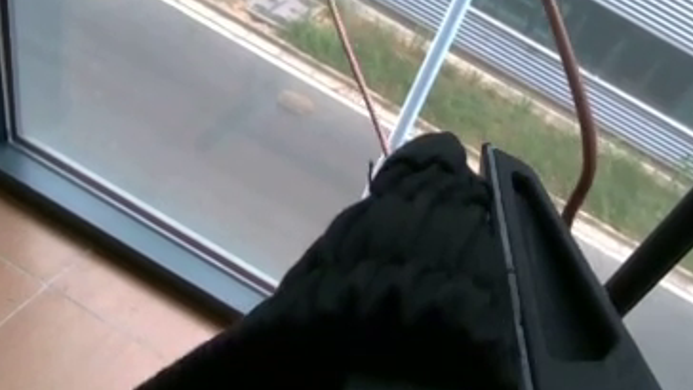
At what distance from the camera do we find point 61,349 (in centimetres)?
103.9

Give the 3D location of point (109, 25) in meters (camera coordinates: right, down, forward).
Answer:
(-0.368, -0.266, 1.016)

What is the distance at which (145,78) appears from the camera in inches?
41.29

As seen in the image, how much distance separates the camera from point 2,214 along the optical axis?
116.8 centimetres

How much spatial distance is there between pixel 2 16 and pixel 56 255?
405 mm

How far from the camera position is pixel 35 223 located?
3.844ft

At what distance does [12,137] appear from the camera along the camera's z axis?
3.932ft

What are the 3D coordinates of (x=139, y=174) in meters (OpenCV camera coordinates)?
(-0.375, -0.038, 1.187)

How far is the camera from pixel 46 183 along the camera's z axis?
117.5 cm

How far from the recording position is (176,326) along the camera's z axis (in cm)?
111.2

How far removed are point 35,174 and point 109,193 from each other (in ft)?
0.41

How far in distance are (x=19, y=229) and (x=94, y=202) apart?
12.8 cm

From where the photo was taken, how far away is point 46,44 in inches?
42.88

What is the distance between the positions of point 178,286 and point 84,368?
202 mm

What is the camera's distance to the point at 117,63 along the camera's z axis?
1.06 m

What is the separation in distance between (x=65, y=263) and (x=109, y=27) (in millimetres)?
419

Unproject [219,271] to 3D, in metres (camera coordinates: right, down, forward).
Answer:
(-0.229, 0.141, 1.175)
